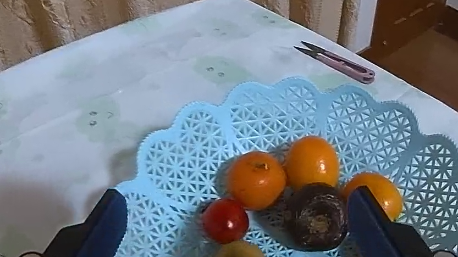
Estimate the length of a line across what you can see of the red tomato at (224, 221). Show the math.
True span: about 2.8 cm
Opposite edges: (204, 231), (245, 211)
Apparent span = sqrt((245 - 204)^2 + (231 - 211)^2) = 46 px
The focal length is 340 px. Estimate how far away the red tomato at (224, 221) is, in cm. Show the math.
Depth = focal length * true span / apparent span = 340 * 2.8 / 46 = 20.7 cm
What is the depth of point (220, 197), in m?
0.223
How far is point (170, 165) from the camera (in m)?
0.210
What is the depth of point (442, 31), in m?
2.059
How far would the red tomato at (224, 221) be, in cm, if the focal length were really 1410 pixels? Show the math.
Depth = focal length * true span / apparent span = 1410 * 2.8 / 46 = 85.8 cm
